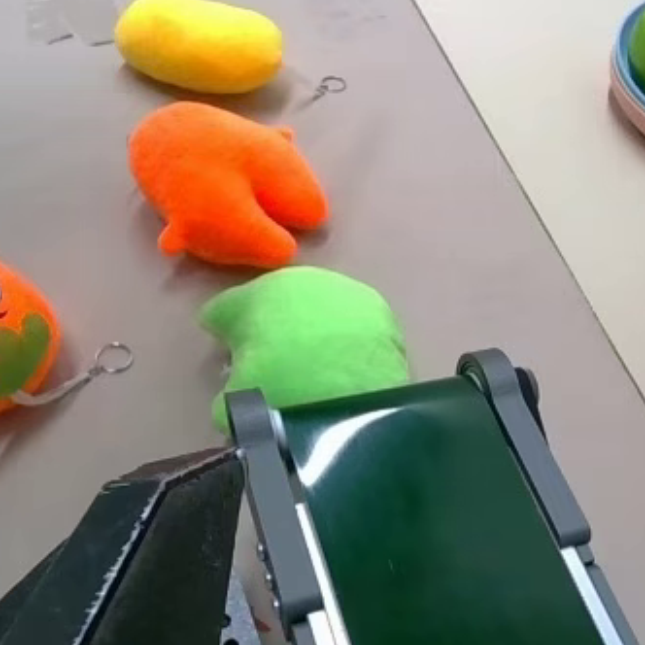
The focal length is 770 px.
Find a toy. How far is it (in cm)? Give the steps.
Location: (199, 41)
Edge pixels: (115, 23), (281, 66)
Size in the image = √((281 − 115)² + (66 − 23)²) = 171 px
Actual size ≈ 10.1 cm
Depth = focal length × actual size / size in the image = 770 × 10.1 / 171 = 45.5 cm
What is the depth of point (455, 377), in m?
0.310
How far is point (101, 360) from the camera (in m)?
0.355
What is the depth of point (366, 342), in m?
0.338
